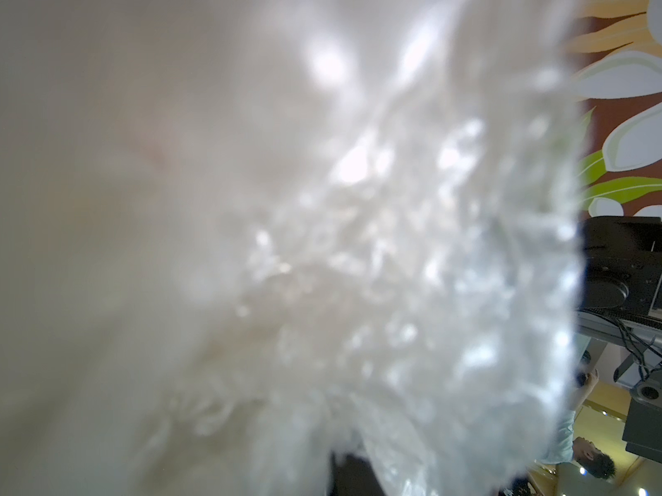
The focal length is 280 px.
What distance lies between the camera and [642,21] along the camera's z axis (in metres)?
0.372

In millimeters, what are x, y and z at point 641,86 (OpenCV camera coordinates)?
(444, -217, 404)

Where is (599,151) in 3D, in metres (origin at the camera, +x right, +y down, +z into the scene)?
(0.444, -0.150, 0.468)

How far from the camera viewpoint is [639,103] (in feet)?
1.362

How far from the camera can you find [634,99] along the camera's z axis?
41.6 cm

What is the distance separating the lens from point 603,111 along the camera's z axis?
1.441 ft

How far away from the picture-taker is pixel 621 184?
1.557 feet

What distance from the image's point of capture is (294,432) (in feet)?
0.243

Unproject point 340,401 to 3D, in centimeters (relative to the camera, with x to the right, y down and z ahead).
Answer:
(0.4, 6.1, 11.8)

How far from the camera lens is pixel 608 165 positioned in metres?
0.471

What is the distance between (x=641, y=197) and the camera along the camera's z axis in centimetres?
46.8

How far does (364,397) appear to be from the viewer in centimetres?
12.7
